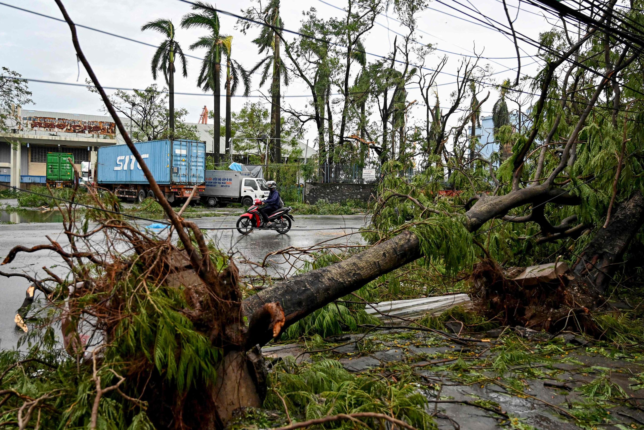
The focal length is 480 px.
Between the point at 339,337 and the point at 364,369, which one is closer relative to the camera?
the point at 364,369

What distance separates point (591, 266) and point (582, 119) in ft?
6.51

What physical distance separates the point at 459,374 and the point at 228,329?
2130 mm

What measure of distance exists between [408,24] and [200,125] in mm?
39111

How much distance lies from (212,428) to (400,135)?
2393cm

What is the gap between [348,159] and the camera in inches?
1027

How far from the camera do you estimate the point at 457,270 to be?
4.62 metres

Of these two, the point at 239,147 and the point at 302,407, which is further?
the point at 239,147

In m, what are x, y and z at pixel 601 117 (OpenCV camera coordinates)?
(4.24, -1.47, 7.21)

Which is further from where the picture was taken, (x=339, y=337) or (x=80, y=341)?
(x=339, y=337)

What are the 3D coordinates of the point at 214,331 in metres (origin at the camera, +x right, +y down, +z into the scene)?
(-0.63, 0.69, 2.80)

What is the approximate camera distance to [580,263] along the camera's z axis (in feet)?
21.9

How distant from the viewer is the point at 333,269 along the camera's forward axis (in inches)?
159

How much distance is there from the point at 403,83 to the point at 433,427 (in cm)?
2354

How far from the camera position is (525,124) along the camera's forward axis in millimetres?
13398

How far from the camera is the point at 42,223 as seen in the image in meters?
14.7

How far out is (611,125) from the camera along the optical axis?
21.4 ft

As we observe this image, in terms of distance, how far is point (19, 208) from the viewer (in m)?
19.9

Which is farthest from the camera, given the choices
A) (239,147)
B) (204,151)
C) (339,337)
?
(239,147)

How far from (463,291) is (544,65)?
3.40m

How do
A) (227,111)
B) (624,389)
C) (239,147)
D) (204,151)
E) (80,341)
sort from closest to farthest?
(80,341), (624,389), (204,151), (227,111), (239,147)

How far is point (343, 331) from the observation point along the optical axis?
5.20m

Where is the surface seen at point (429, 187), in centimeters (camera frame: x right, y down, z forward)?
(196, -49, 865)
